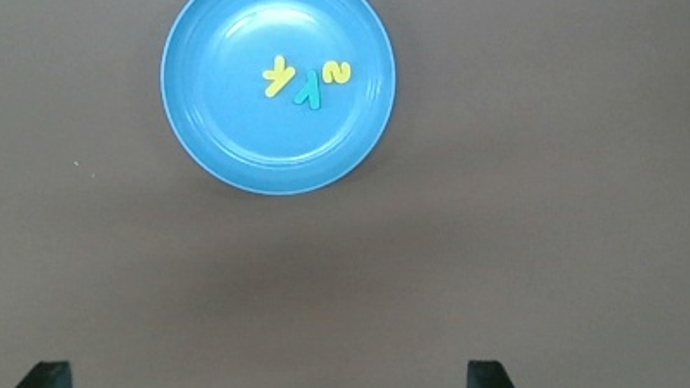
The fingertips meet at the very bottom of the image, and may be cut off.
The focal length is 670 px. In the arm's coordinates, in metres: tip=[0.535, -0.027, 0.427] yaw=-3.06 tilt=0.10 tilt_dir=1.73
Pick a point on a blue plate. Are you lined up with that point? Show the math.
Blue plate: at (280, 73)
Where the gripper would land: (298, 104)
Error right in the picture ≈ -0.016 m
Error up in the picture ≈ 0.027 m
Picture right, in the arm's axes = (cos(yaw), sin(yaw)) = (cos(-3.06), sin(-3.06)) = (-0.997, -0.082)
Picture up, in the arm's axes = (-sin(yaw), cos(yaw)) = (0.082, -0.997)
Move = error right × picture right + error up × picture up = -0.016 × (-0.997, -0.082) + 0.027 × (0.082, -0.997) = (0.018, -0.026) m
New position = tip + move = (0.535, -0.027) + (0.018, -0.026) = (0.553, -0.053) m
Distance to move = √(0.018² + (-0.026)²) = 0.032 m
Lined up (within 0.02 m)? 0.032 ≥ 0.02, so no
